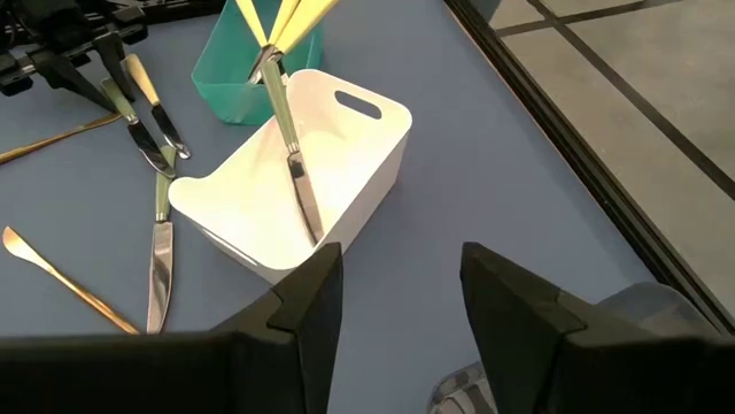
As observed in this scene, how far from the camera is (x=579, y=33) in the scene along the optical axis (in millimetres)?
1976

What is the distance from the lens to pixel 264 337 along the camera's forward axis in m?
0.06

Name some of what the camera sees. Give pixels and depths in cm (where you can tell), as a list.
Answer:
- green-handled knife (291, 150): 36.7 cm
- white container (368, 161)

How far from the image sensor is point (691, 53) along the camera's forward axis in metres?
1.87

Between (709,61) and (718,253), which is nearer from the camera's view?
(718,253)

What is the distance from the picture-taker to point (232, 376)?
1.52 inches

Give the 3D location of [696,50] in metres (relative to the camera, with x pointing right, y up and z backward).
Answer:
(1.690, 0.796, -1.887)

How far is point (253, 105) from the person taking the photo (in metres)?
0.43

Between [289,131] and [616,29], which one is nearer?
[289,131]

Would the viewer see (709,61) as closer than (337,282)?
No

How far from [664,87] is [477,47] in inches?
68.92

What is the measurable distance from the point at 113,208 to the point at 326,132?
0.24m

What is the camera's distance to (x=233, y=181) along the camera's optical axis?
356mm

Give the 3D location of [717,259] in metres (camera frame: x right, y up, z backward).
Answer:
(1.188, -0.178, -1.248)

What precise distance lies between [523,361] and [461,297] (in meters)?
0.27

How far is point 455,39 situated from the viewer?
0.55 m

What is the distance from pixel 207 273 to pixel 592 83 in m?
1.96

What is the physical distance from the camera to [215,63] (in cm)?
45.2
